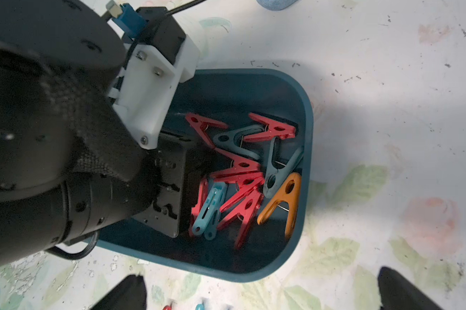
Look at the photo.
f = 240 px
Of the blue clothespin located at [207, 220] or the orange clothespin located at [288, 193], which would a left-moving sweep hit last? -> the blue clothespin
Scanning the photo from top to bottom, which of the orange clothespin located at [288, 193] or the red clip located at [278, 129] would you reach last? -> the orange clothespin
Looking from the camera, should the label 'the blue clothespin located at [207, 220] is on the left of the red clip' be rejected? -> no
